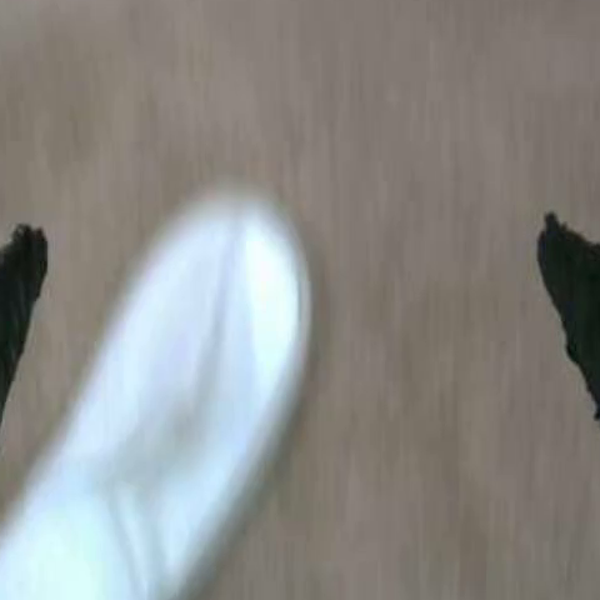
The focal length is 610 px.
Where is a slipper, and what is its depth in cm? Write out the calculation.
Position in the image: (123, 515)
Endpoints: (58, 440), (220, 547)
Span in pixels = √((220 - 58)² + (547 - 440)²) = 194 px
Actual span ≈ 9.2 cm
Distance from the camera = focal length · actual span / span in pixels = 610 · 9.2 / 194 = 28.9 cm
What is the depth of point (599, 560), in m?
0.255
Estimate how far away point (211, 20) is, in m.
0.524
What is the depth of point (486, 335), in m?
0.321
